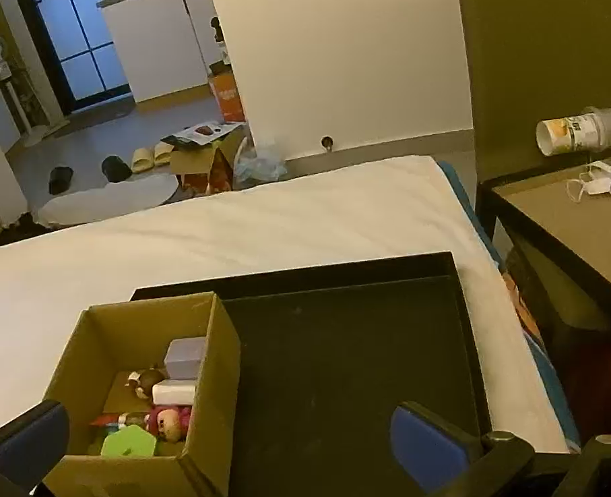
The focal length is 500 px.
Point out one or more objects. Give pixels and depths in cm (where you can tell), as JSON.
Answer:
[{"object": "black tray", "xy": [349, 351], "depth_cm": 52.4}, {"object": "brown cardboard box", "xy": [141, 489], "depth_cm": 34.9}, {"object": "lilac block", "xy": [186, 355]}, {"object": "pink-haired doll", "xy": [171, 421], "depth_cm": 43.6}]

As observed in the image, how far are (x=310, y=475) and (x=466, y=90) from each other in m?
1.62

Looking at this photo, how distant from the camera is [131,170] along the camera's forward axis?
215.2cm

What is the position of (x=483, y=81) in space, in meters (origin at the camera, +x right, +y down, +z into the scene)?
(0.316, -0.291, 0.810)

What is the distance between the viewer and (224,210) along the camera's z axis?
81.9 cm

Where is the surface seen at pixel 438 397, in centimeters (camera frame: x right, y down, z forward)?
(13.0, 13.8, 45.5)

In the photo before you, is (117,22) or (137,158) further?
(117,22)

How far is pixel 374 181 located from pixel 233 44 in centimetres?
103.0

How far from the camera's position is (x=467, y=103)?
1738 millimetres

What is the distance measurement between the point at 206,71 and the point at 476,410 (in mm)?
2686

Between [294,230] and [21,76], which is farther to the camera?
[21,76]

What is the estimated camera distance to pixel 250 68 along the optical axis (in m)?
1.64

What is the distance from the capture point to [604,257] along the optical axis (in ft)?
1.92

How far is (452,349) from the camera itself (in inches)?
19.67

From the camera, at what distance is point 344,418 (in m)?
0.46

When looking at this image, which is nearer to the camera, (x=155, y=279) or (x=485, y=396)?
(x=485, y=396)

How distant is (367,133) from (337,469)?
1.52m

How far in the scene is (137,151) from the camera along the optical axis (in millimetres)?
2184
